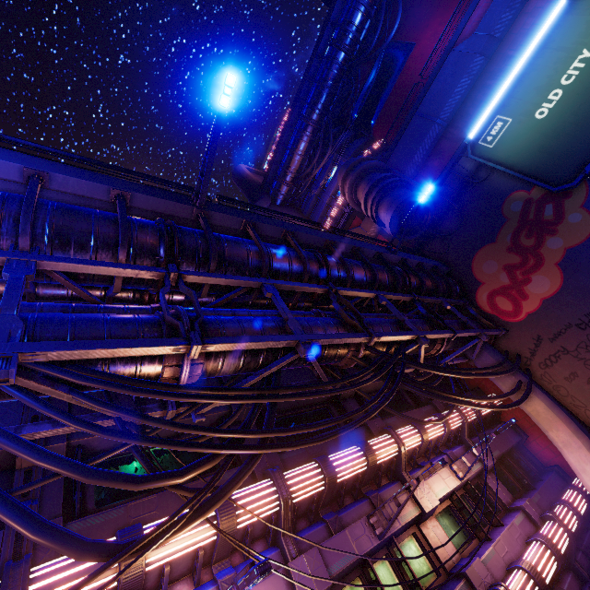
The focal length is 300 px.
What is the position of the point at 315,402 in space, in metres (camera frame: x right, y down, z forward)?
(0.83, 4.27, 11.74)

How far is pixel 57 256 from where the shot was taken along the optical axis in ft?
17.9

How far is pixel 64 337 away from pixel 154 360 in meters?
1.38

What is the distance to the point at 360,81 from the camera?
37969 millimetres

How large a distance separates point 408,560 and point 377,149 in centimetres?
3683

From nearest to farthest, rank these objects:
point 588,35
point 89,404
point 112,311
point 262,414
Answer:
point 89,404 < point 112,311 < point 262,414 < point 588,35

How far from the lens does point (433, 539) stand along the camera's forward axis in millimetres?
9258

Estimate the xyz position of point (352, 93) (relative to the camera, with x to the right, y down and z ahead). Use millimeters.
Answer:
(6732, -23536, 34469)

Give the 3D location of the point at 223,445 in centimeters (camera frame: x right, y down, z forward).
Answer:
(-111, 235, 459)

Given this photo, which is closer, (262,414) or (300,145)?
(262,414)

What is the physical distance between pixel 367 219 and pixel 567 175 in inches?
506

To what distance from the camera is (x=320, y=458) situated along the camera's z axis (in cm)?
866

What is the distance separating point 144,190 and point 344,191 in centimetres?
1622

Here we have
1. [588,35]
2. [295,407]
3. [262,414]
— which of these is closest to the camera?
[262,414]

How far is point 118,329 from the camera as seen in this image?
5102mm

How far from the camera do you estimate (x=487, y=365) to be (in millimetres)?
14102

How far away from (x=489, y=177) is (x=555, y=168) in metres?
3.03

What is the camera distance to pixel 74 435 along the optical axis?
6.99m

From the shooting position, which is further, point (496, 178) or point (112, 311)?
point (496, 178)

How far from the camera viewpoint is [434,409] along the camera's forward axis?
14070 millimetres

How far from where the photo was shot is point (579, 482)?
13.6m

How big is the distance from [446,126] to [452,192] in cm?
622

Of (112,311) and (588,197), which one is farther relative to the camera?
(588,197)
